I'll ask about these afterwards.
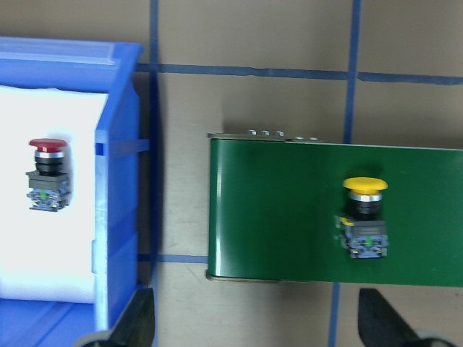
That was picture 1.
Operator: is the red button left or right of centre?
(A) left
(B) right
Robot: A
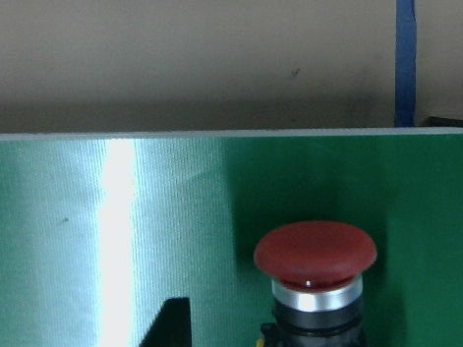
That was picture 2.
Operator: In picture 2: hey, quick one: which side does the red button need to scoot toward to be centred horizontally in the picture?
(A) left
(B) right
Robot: A
